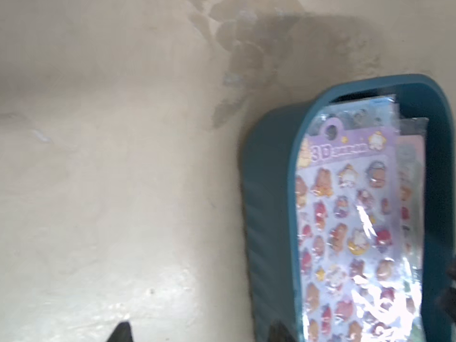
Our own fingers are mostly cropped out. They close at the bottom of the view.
Relative to the gripper, the teal storage box at (270, 223) is on the right.
From the end effector fingertips to the stickers at (348, 223) it is 0.168 m.
In the pointing direction, the distance still to close between the jaws and the teal storage box at (270, 223) is 0.096 m.
